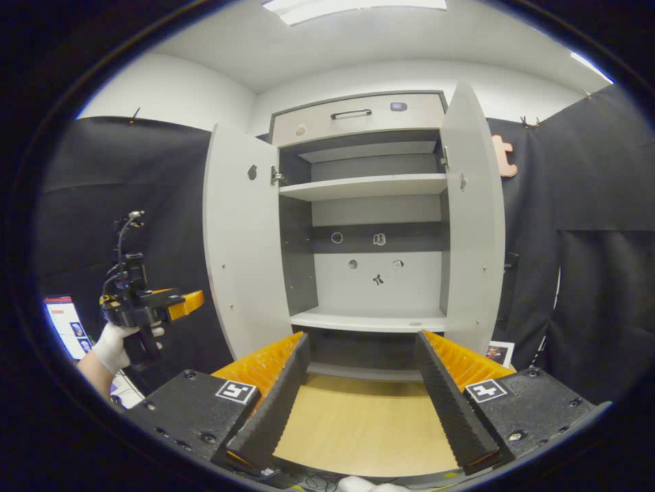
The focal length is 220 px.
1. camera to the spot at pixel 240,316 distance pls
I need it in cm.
Approx. 44.8 cm.
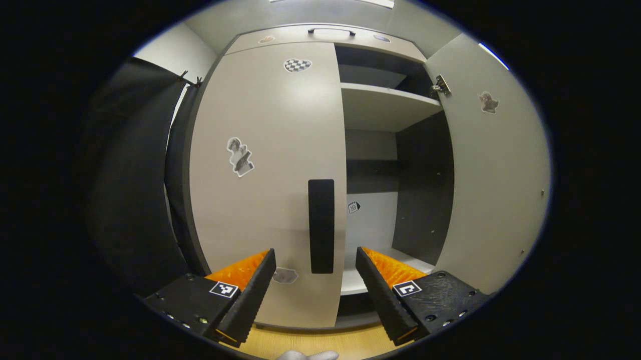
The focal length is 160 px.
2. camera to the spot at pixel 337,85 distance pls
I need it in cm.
Approx. 21.4 cm.
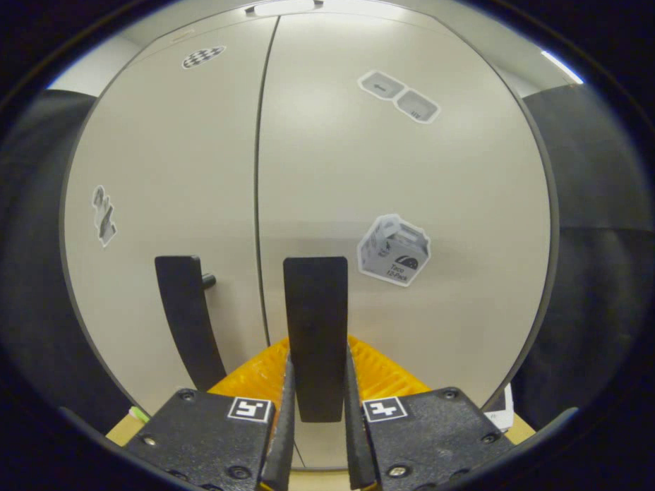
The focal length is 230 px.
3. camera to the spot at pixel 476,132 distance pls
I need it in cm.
Approx. 13.1 cm.
